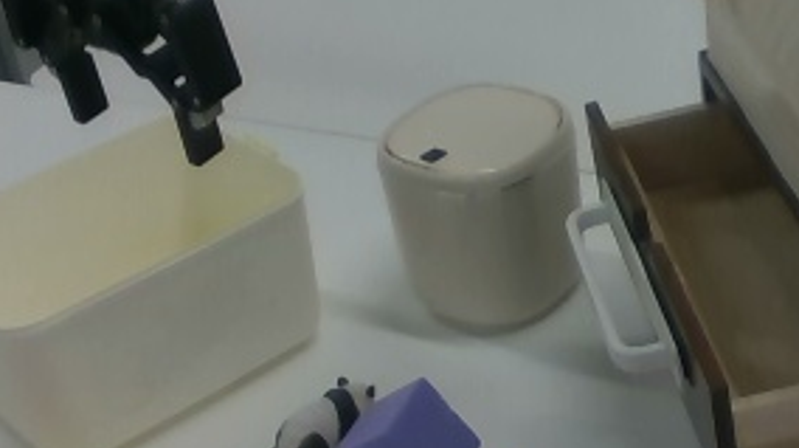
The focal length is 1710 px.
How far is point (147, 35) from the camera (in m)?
0.890
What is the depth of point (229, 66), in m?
0.883
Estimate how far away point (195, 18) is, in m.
0.860
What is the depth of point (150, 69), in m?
0.882
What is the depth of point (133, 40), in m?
0.882
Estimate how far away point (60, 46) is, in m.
0.919
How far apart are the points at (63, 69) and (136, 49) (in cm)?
8.8
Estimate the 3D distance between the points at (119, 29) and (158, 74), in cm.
3.0
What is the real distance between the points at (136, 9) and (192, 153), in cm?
8.6
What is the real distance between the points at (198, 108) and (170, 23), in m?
0.057
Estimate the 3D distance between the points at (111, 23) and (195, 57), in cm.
5.1
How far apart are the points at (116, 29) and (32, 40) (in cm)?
9.2
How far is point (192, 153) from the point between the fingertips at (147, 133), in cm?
5.1
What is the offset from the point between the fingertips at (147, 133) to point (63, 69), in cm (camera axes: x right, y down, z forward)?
-4.6, -3.6, -0.3
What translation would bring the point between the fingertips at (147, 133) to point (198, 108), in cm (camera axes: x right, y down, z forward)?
3.9, -0.9, -5.6
